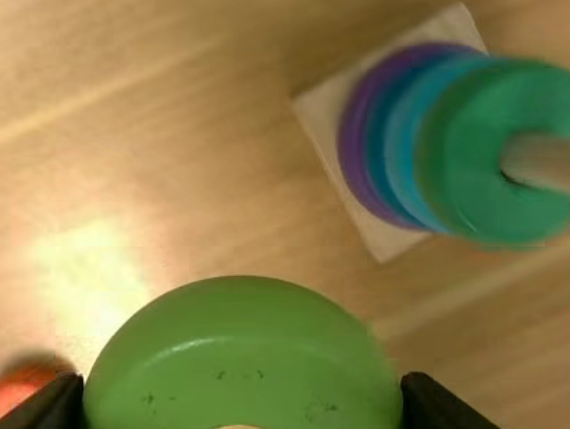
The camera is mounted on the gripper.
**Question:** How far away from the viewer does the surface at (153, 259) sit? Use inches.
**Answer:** 10.1

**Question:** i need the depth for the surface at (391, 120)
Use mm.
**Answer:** 192

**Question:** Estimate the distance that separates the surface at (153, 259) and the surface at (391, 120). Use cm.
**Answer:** 13.0

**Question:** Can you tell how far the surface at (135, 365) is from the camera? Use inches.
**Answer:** 2.9

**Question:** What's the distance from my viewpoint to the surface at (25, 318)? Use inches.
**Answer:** 9.9

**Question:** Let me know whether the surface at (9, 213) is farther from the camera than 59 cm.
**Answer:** nope

